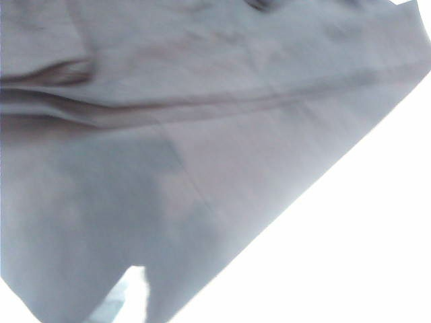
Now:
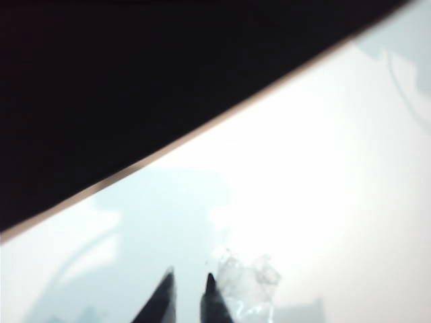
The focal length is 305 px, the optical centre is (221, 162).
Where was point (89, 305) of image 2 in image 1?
out of view
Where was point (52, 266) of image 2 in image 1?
out of view
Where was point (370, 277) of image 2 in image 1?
out of view
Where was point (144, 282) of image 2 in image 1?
out of view
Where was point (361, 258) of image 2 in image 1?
out of view
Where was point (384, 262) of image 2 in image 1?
out of view
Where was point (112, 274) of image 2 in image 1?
out of view
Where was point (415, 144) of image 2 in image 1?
out of view
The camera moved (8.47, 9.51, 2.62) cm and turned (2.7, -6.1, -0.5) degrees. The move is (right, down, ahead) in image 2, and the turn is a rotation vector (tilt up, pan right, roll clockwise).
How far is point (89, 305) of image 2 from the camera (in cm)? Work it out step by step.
Same point in image 1: out of view, so can't triangulate
Depth by eye: about 16.6 cm
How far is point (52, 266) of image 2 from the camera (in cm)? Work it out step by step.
Same point in image 1: out of view, so can't triangulate
Depth by eye: about 16.8 cm
